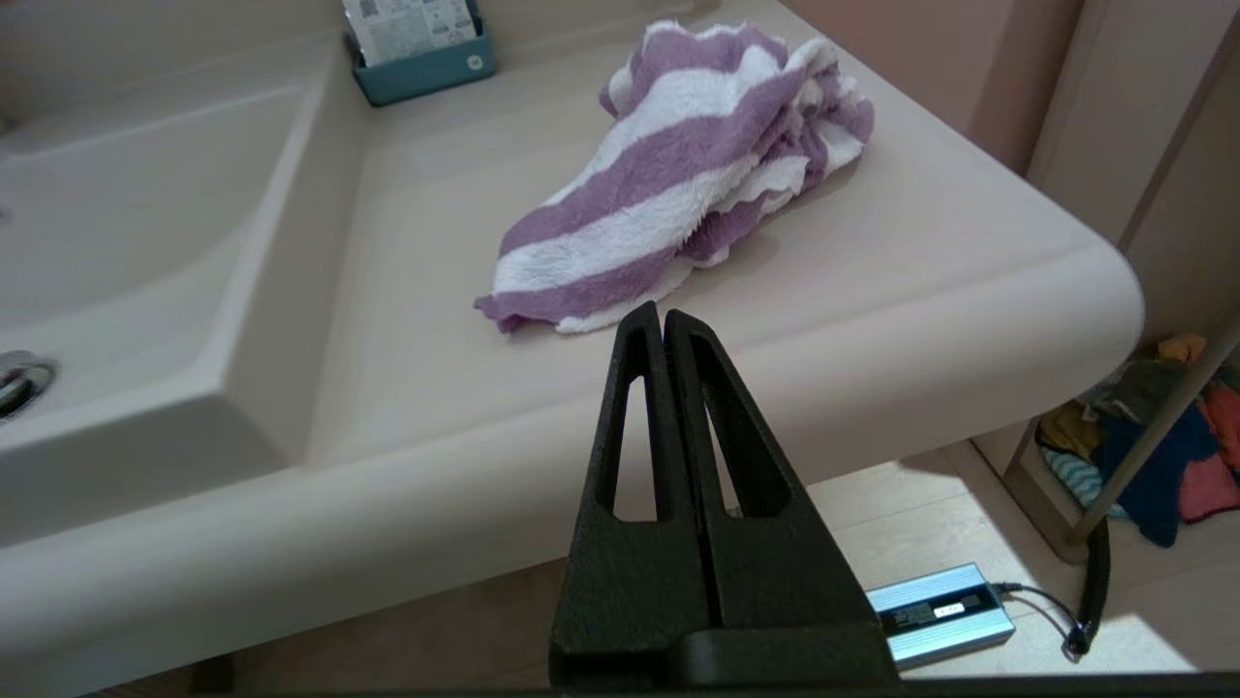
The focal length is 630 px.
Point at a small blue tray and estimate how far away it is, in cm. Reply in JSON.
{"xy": [415, 76], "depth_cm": 50.7}
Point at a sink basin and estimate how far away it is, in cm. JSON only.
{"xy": [178, 187], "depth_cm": 45.5}
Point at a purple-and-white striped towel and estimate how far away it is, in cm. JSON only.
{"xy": [742, 117], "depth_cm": 28.3}
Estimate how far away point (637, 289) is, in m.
0.300
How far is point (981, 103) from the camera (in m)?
0.579
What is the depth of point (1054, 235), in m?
0.298
